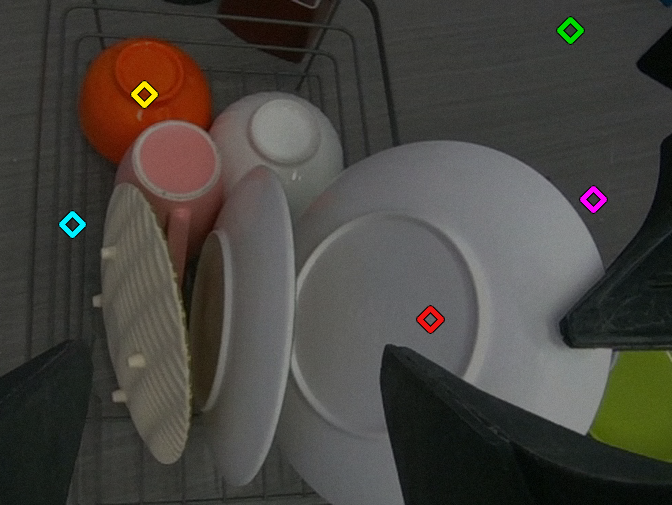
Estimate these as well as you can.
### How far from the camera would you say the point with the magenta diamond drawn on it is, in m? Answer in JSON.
{"value_m": 0.637}

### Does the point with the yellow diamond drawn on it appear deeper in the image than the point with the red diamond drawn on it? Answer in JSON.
{"value": true}

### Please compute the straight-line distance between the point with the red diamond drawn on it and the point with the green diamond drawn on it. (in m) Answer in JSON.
{"value_m": 0.551}

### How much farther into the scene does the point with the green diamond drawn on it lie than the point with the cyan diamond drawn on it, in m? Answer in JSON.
{"value_m": 0.240}

